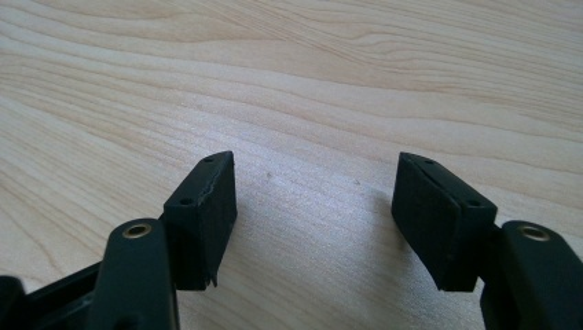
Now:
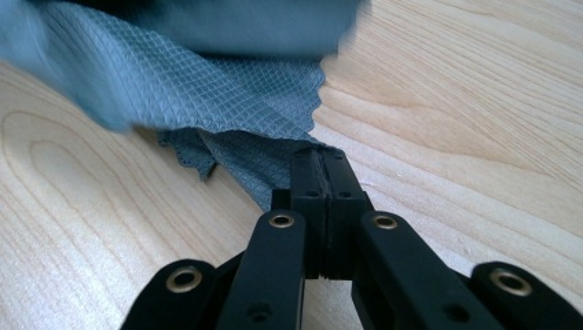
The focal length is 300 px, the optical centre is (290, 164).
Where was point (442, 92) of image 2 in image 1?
[202, 0]
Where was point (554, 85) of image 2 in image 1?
out of view
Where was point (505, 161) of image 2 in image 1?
[246, 37]
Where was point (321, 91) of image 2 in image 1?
[90, 20]
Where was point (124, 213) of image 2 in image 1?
out of view
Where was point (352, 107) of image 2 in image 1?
[118, 27]
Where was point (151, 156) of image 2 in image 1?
out of view
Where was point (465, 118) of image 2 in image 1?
[218, 15]
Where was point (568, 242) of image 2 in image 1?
[283, 80]
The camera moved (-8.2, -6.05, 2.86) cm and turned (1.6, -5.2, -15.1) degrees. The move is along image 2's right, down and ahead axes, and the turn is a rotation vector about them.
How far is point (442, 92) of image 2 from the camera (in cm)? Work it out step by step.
Match in image 1: (202, 0)
Lens distortion: small
Corrected for the turn = (202, 0) rotated by (-1.6, 5.2, 15.1) degrees = (275, 0)
Parallax in x = 275 - 442 = -167 px
Pixels from centre = 275 - 290 = -15 px
Depth = (focal length * move right - pixels from centre * move ahead) / parallax = (300 * (-8.2) - (-15) * 2.86) / (-167) = (-2460 - (-42.9)) / (-167) = -2417.1 / (-167) = 14.5 cm
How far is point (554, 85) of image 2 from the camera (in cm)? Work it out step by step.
Match in image 1: out of view, so can't triangulate
Depth by eye ≈ 15.2 cm
